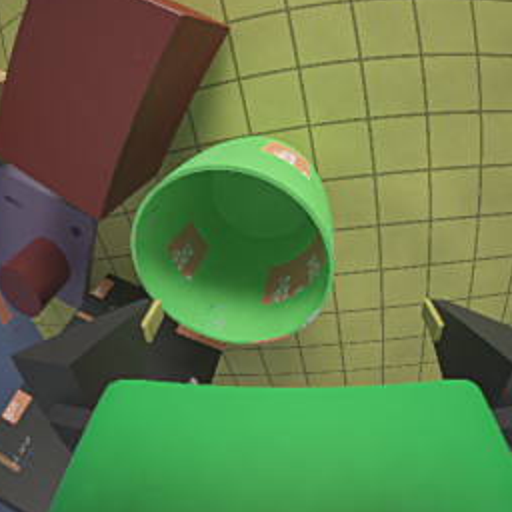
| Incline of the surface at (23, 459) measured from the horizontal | 90 degrees |
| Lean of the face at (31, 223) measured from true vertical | 90 degrees |
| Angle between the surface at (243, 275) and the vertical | 7 degrees |
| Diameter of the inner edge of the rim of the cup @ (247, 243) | 81 mm |
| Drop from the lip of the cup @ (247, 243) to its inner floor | 83 mm |
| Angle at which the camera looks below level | 57 degrees |
